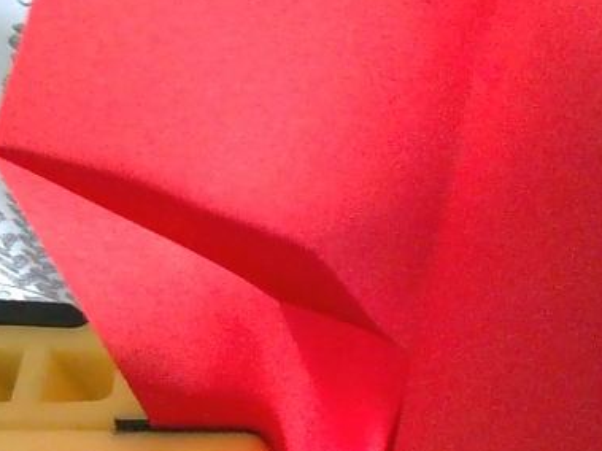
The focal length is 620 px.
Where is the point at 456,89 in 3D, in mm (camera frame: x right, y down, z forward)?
(16, -14, 63)

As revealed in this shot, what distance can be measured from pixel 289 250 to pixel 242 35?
0.023 metres

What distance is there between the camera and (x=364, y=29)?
6.2cm

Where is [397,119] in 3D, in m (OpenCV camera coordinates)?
(0.010, -0.011, 0.065)

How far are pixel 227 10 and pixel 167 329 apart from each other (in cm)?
3.9

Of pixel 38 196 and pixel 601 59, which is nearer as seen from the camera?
pixel 601 59

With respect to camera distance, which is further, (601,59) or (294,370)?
(294,370)

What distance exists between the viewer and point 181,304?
7.7cm

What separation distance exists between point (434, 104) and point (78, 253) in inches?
1.74

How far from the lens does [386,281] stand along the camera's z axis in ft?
0.235

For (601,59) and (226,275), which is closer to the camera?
(601,59)

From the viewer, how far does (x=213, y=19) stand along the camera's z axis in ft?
0.210

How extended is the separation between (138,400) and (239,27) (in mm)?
53

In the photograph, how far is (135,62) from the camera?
0.066m

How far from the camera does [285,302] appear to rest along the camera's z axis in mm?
76

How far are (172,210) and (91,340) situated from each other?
0.137 feet

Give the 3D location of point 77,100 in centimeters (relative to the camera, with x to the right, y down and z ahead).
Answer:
(-2.3, -1.3, 6.8)

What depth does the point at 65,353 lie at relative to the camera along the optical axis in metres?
0.100

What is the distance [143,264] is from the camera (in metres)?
0.075

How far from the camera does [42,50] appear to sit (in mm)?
67
